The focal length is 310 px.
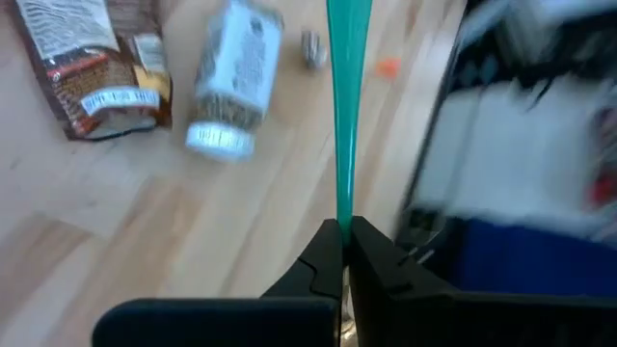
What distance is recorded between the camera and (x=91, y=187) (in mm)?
184

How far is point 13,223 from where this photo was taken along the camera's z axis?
162mm

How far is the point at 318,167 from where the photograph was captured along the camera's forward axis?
11.84 inches

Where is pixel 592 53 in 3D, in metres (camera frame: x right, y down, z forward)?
(0.510, -0.223, 0.560)

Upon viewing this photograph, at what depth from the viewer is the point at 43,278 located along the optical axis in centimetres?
17.0

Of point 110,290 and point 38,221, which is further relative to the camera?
point 110,290

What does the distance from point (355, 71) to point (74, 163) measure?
17.6 centimetres

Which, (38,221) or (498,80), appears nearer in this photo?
(38,221)

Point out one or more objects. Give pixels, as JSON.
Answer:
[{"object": "thin green utensil", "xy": [344, 106]}]

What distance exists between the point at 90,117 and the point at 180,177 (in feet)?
0.231

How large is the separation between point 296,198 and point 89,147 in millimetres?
159

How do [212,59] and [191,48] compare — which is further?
[191,48]

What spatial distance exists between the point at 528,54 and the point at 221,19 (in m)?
0.677

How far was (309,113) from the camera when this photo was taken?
0.962 ft

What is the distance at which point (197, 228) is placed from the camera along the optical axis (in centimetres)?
22.5

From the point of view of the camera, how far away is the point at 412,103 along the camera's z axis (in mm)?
407

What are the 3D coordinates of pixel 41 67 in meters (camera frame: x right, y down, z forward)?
(-0.139, -0.056, 0.160)

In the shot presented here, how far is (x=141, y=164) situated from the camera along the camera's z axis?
0.660 ft
